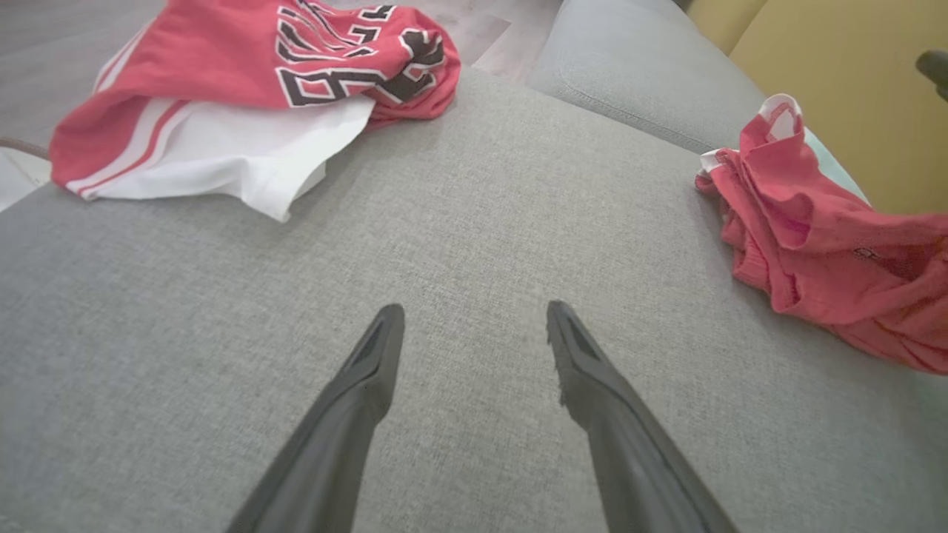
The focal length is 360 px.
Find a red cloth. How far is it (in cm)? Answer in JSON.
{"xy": [275, 54], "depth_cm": 19.2}
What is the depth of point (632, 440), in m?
0.06
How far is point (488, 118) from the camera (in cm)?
29.3
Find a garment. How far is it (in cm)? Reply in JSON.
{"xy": [245, 86], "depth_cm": 18.7}
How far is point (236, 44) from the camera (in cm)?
18.5
